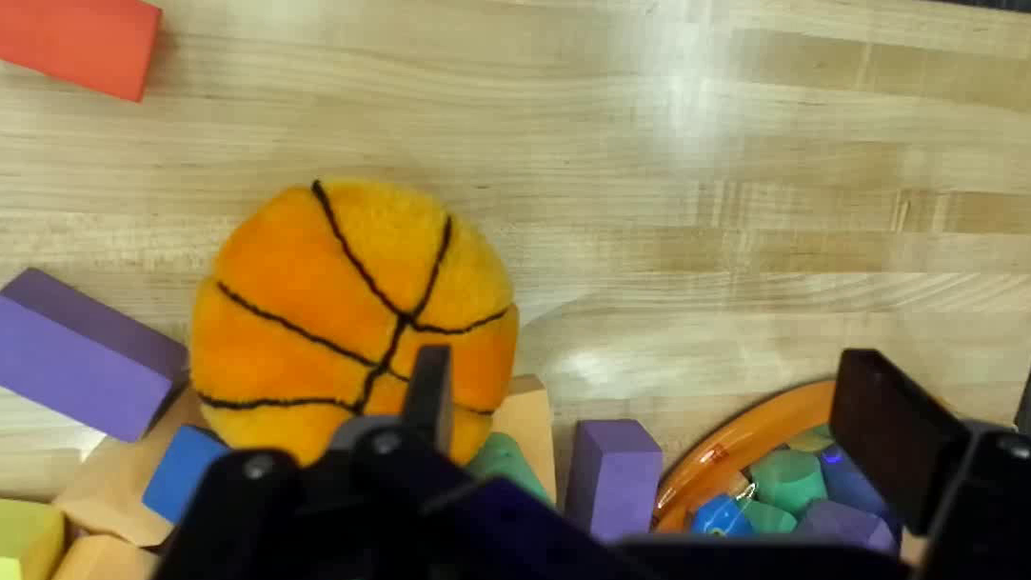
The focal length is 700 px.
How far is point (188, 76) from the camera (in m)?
0.31
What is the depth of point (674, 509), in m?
0.42
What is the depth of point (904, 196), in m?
0.43
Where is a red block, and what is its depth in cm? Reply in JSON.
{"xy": [2, 5], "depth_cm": 25.8}
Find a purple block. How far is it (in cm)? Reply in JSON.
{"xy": [56, 348], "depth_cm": 29.6}
